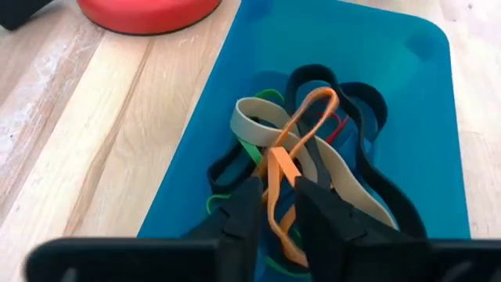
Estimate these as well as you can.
The camera sees the teal-blue bin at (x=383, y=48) at a depth of 0.180 meters.
The teal-blue bin lies to the gripper's right.
